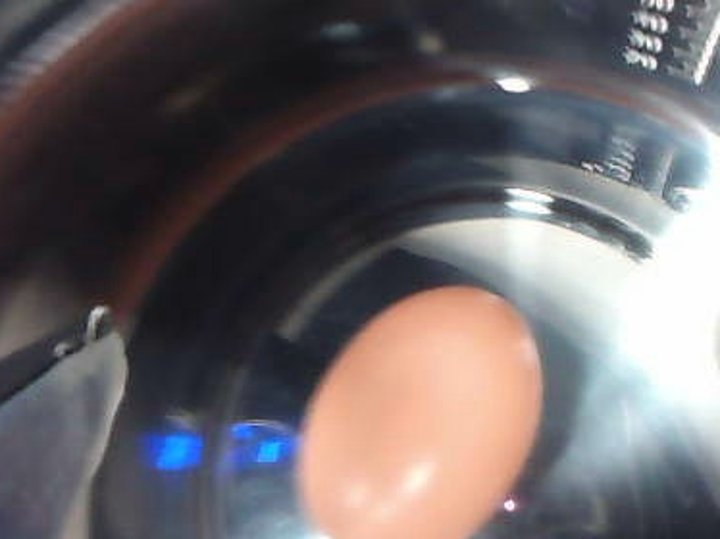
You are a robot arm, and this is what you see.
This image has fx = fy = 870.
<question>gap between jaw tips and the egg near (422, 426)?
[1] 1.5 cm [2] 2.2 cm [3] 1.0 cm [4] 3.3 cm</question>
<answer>4</answer>
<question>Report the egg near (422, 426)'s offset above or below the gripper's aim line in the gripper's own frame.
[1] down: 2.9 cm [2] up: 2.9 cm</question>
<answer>1</answer>
